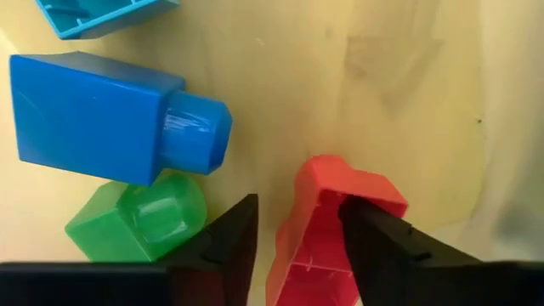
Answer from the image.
Getting the TCP in line with the blue brick at (93,110) takes 5.9 cm left and 4.1 cm up.
The lateral correction needed for the green brick at (140,221) is to the left.
The arm's lateral step to align the jaws with the red brick at (327,204) is 1.0 cm right.
